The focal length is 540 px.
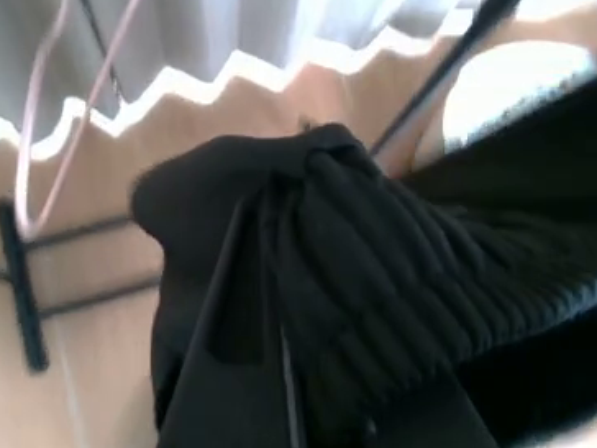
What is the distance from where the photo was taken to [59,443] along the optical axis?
1125mm

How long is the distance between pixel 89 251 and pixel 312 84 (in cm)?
71.7

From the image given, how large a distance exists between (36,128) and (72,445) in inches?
28.64

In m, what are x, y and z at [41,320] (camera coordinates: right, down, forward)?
(-0.587, 0.221, 1.186)

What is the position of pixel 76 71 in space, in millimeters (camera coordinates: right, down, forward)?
(-471, -325, 1106)

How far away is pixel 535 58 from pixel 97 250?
108.7 centimetres

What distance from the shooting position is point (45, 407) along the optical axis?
1141 millimetres

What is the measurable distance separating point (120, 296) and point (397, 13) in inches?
37.98

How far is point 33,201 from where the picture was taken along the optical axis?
1.245 metres

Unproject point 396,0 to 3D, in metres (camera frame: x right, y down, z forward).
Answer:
(0.227, -0.523, 1.279)

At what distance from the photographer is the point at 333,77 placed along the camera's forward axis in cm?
145.7

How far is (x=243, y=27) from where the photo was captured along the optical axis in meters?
1.231

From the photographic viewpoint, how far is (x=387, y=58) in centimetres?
149.9

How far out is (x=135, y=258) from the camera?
1257mm

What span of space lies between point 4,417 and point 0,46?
778 mm

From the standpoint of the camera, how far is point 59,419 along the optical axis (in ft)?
3.739

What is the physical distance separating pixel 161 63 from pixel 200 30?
6.01 inches

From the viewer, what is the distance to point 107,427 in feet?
3.775

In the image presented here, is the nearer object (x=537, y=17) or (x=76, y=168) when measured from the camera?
(x=76, y=168)

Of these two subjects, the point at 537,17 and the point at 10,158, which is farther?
the point at 537,17
